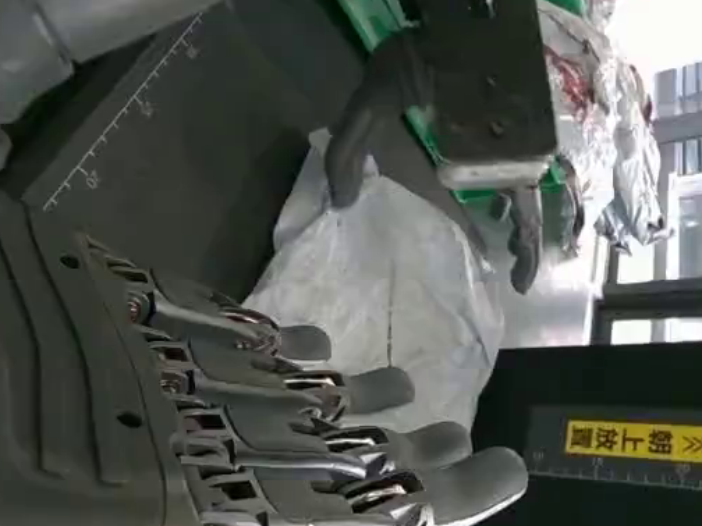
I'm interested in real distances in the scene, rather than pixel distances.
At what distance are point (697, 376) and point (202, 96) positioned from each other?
1.064ft

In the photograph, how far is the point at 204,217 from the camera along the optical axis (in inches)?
12.16

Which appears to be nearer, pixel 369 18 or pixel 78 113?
pixel 78 113

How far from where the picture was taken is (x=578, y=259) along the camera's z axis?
2.842 feet

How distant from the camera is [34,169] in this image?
0.246m

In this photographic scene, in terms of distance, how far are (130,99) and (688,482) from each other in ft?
1.133

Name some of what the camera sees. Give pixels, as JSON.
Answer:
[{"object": "parcel", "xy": [401, 291]}]

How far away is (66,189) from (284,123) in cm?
14.6

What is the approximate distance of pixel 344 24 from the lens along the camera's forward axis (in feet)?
1.406

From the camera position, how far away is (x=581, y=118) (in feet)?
1.748

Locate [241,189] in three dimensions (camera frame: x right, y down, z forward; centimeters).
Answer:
(-5.9, -4.0, 33.2)

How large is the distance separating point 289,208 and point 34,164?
13.8 centimetres

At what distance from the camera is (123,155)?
0.906 feet

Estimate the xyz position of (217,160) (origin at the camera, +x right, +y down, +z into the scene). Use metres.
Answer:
(-0.069, -0.054, 0.321)

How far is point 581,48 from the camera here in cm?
54.4

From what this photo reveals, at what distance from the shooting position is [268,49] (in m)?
0.359

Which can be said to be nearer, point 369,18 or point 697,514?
point 697,514
